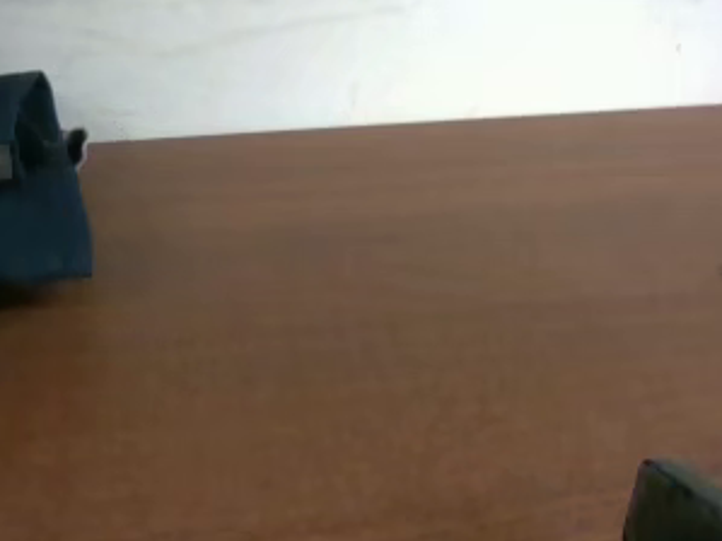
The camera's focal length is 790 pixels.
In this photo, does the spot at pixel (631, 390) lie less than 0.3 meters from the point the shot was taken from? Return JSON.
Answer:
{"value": false}
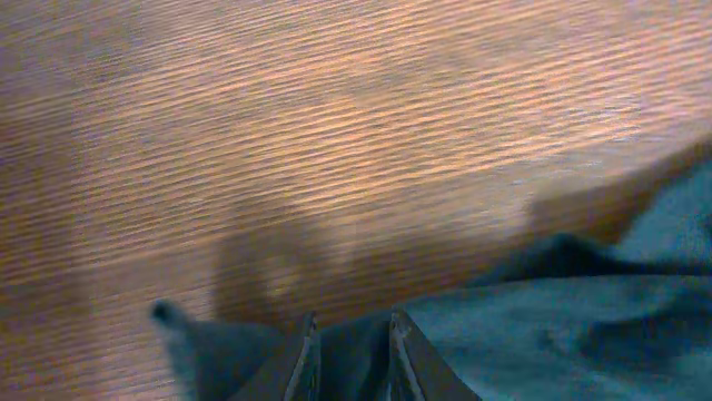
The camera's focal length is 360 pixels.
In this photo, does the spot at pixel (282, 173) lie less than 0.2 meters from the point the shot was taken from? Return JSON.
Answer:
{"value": true}
